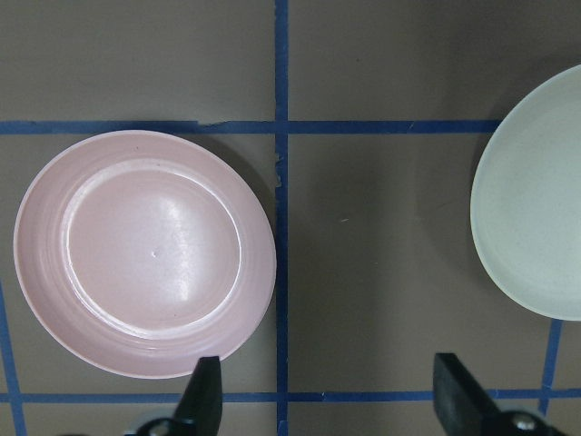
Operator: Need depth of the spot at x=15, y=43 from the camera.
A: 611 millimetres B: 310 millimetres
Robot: B
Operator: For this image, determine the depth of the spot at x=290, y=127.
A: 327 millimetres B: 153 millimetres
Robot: A
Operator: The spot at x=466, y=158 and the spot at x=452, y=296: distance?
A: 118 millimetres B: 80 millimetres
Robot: A
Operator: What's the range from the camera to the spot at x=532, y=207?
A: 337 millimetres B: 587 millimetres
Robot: A
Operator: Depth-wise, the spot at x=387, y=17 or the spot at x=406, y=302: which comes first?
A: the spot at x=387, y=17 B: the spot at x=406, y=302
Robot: A
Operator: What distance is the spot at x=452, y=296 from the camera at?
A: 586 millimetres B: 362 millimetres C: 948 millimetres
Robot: B
